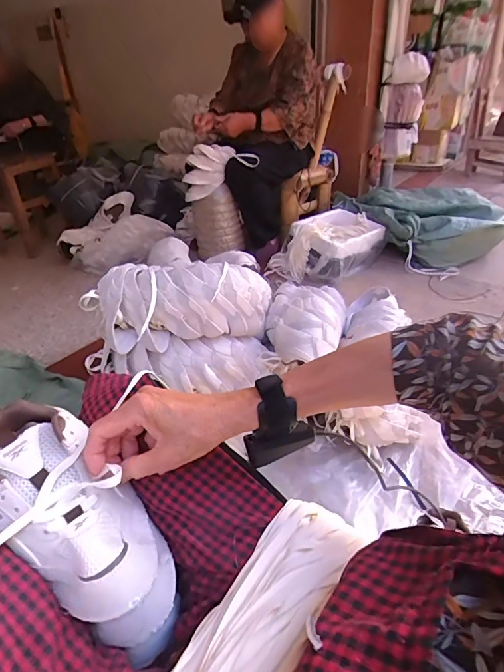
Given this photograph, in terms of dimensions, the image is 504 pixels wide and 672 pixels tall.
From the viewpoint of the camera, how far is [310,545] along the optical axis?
1.174 ft

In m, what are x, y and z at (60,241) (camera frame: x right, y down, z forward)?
(-0.808, -0.398, 1.718)

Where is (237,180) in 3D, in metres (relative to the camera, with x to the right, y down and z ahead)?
(-0.056, -0.609, 1.595)

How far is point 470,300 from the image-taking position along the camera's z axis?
1.555m

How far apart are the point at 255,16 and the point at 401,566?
188.0cm

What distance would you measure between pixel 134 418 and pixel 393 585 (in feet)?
0.775

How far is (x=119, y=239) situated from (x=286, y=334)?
1075mm

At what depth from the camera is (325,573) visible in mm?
331

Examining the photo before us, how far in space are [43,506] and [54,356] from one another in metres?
0.942

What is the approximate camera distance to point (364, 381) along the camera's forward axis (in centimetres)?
37.2

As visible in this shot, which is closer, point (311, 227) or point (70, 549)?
point (70, 549)

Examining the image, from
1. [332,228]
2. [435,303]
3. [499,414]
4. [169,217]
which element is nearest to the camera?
[499,414]

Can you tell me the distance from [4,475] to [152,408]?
0.143 meters

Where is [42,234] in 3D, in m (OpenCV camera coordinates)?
(-1.060, -0.514, 2.060)

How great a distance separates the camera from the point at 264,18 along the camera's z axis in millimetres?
1473

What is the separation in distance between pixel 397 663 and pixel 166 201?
1921 mm

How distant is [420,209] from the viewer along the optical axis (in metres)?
1.859

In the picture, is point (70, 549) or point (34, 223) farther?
point (34, 223)

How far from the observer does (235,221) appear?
165.0cm

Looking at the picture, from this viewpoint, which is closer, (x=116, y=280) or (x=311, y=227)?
(x=116, y=280)

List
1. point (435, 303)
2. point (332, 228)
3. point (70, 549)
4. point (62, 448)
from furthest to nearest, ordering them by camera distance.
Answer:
point (332, 228) → point (435, 303) → point (62, 448) → point (70, 549)

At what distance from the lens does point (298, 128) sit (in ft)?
5.348

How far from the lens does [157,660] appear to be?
0.378 m
